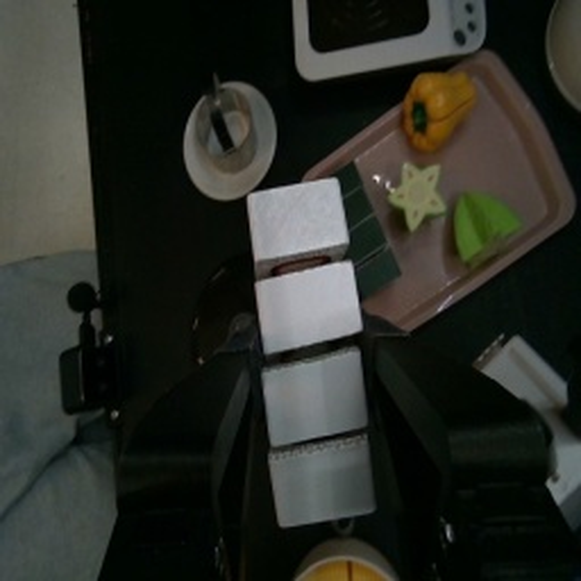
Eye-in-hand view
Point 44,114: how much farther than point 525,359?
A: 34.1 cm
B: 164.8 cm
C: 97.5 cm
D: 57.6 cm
C
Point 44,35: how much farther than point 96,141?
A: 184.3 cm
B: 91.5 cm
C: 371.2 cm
B
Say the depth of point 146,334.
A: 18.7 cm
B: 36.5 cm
B
